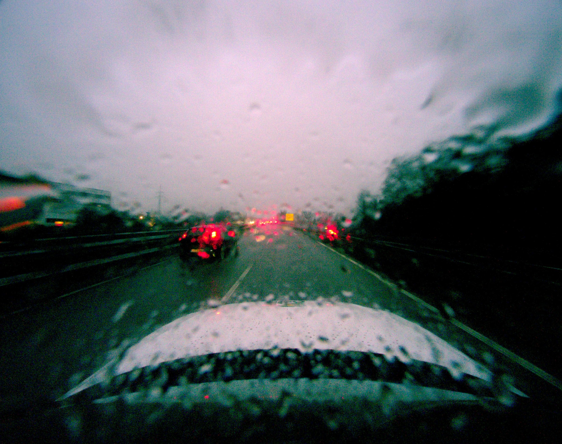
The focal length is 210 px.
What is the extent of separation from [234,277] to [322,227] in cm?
7071

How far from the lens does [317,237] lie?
1794cm

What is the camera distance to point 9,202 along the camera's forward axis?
63.0m

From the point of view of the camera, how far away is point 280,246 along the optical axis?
6911cm

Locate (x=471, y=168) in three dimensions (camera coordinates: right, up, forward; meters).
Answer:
(21.55, 5.94, 24.27)

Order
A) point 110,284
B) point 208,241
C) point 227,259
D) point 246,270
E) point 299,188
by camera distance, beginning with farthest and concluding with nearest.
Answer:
point 299,188 > point 227,259 > point 208,241 > point 246,270 > point 110,284

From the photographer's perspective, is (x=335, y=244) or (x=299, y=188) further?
(x=299, y=188)

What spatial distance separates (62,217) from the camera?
236 feet

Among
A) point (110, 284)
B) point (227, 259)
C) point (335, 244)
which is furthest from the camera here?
point (335, 244)

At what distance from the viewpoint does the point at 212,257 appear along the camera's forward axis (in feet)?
23.5

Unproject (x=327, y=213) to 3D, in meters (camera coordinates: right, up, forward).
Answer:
(15.28, 2.45, 74.81)

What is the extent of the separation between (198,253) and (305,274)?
3.49 m

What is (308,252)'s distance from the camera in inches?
404

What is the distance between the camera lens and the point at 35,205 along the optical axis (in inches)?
2685

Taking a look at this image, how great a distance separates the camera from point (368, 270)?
6592 mm

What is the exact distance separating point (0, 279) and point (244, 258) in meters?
6.05

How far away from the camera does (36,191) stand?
224 feet

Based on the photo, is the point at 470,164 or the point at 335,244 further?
the point at 470,164

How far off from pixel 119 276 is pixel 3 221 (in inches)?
886

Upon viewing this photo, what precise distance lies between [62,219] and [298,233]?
3194 inches

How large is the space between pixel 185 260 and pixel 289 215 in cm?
6313

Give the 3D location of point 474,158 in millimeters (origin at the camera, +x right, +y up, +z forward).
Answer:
(20377, 6552, 22548)

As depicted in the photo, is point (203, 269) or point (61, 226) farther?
point (61, 226)
